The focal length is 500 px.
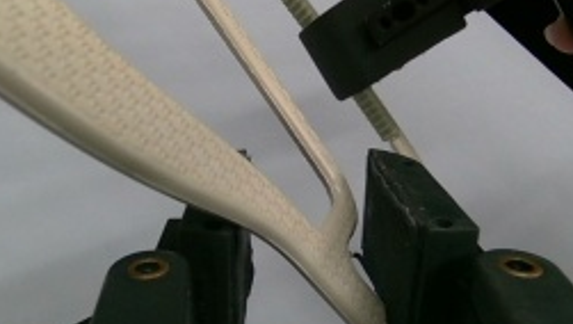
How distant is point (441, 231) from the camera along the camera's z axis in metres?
0.077

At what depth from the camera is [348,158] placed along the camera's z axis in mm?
254

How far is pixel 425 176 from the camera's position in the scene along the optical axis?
0.317 feet

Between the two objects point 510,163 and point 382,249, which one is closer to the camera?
point 382,249

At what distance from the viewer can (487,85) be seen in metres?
0.376

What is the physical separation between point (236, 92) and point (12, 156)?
0.359ft

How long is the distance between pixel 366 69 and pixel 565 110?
1.115 ft

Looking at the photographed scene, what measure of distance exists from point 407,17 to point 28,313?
0.137 meters

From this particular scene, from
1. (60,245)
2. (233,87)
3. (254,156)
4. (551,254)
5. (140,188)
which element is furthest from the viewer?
(551,254)

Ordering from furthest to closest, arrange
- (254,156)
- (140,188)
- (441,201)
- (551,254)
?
(551,254)
(254,156)
(140,188)
(441,201)

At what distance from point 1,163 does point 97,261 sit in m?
0.050

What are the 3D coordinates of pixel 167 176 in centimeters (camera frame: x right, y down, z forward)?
(-1.4, 0.2, 6.0)

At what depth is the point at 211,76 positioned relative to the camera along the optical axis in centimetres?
25.0

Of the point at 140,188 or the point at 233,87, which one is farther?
the point at 233,87

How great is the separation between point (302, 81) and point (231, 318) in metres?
0.211

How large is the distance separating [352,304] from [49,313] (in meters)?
0.105

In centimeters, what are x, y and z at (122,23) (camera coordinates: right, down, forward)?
(-8.1, -6.8, 24.8)

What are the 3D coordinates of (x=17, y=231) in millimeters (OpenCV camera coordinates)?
(-88, 23, 158)

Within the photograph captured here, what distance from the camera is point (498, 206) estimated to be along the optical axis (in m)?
0.282

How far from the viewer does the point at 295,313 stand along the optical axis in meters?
0.181

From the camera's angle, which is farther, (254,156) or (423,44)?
(254,156)

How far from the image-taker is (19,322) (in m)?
0.141

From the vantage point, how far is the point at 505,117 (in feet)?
1.168
